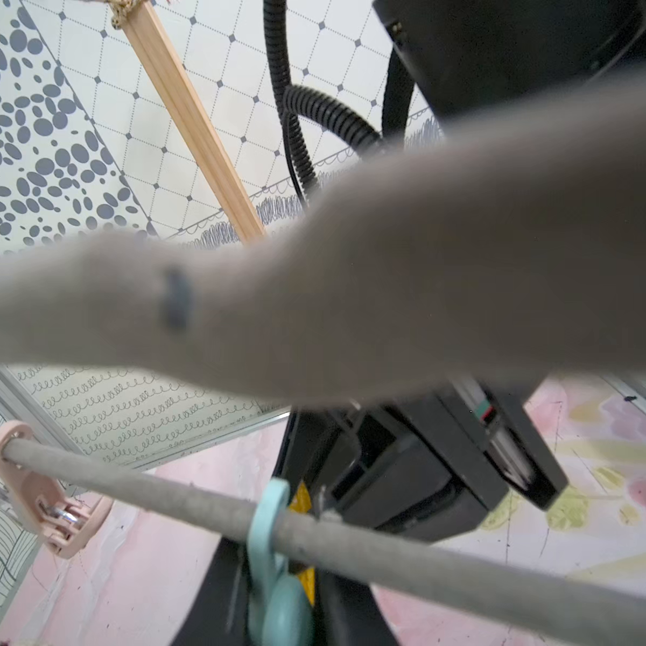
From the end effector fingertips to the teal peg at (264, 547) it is 0.03 m.
